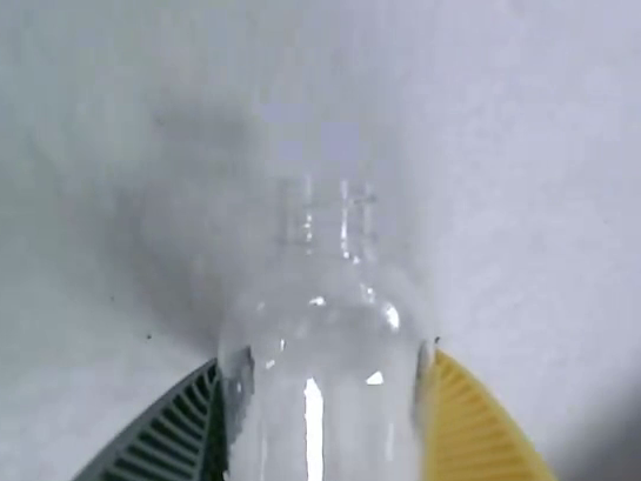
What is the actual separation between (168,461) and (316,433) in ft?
0.155

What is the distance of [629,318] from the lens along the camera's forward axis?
0.499 feet

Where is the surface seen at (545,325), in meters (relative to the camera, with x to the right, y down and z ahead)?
(0.061, 0.023, 0.146)

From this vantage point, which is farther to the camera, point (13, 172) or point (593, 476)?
point (593, 476)

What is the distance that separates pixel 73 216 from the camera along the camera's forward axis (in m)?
0.114

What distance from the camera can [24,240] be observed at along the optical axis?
0.368 ft

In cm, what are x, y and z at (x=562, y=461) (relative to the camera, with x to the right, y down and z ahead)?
(7.0, 6.4, 15.4)

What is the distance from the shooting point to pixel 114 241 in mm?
117

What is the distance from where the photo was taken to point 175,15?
11.2 centimetres

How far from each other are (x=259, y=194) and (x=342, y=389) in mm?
55

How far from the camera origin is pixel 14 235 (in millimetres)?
111

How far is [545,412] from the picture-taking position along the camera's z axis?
151 mm

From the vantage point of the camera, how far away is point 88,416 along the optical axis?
0.120m

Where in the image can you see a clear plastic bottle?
(326, 313)

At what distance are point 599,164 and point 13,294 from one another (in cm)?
14.5

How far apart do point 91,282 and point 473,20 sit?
0.107 metres

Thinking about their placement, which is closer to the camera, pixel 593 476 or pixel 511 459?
pixel 511 459
